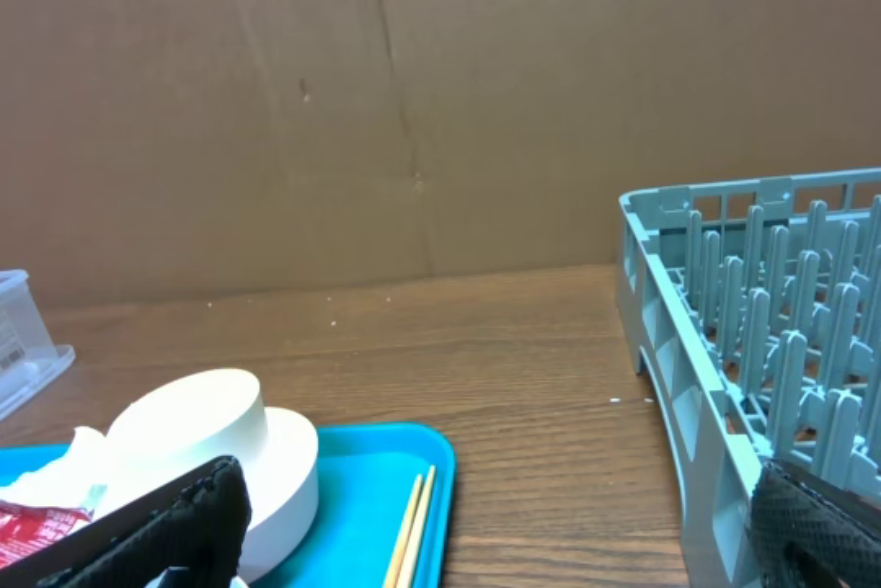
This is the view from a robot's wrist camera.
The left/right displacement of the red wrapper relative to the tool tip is 28.6 cm to the left.
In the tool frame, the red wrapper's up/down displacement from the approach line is 18.9 cm down.
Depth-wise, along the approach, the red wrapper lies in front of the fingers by 15.4 cm.
